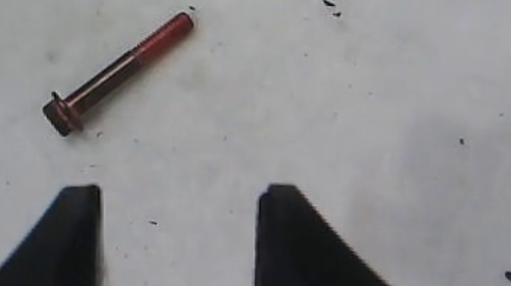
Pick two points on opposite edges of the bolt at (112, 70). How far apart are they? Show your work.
Physical size ≈ 7.2 cm
Opposite edges: (53, 123), (175, 15)
Size in pixels = sqrt((175 - 53)^2 + (123 - 15)^2) = 163 px
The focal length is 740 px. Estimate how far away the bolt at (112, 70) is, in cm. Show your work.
Depth = focal length * physical size / size in pixels = 740 * 7.2 / 163 = 32.7 cm
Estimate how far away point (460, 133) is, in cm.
30.2
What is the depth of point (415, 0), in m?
0.320
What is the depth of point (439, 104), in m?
0.307
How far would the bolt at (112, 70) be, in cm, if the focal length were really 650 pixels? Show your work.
Depth = focal length * physical size / size in pixels = 650 * 7.2 / 163 = 28.7 cm
